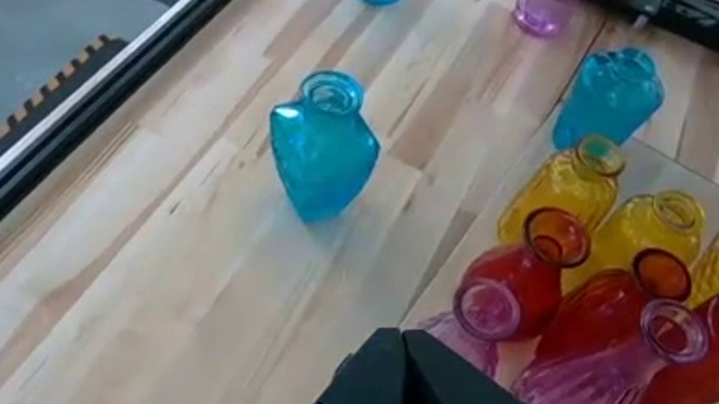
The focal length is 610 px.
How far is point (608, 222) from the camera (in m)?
0.41
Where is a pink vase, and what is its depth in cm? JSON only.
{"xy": [585, 388], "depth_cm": 37.0}
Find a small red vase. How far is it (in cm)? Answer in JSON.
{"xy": [602, 308], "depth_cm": 37.7}
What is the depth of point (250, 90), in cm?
59.4
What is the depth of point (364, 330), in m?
0.48
